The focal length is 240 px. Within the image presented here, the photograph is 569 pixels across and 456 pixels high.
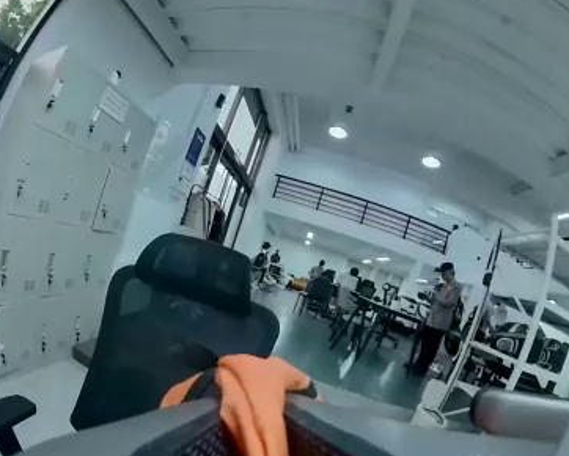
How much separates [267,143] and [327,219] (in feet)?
7.972

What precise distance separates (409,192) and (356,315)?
14.327ft

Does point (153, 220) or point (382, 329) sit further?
point (382, 329)

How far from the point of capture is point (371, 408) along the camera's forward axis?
151.3 centimetres

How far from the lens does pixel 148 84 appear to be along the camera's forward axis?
74.91 inches

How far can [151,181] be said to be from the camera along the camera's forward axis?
227.5 centimetres

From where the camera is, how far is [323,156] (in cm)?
610.2

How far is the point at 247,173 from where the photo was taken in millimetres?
5528

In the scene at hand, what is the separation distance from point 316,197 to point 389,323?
3.255 meters

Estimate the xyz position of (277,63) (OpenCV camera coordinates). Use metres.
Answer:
(-0.030, -1.483, 2.008)

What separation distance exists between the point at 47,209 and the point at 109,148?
53.8 centimetres

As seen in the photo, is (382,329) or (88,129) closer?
(88,129)

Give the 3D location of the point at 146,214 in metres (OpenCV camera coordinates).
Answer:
(-1.104, -0.143, 1.754)

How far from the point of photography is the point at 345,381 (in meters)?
1.795

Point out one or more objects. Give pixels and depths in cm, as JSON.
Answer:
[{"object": "chair", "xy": [167, 334], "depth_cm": 54.5}]

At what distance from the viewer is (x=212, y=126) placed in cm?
324.5

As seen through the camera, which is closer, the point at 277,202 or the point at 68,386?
the point at 68,386

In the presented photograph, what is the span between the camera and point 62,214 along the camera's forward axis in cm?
101.4
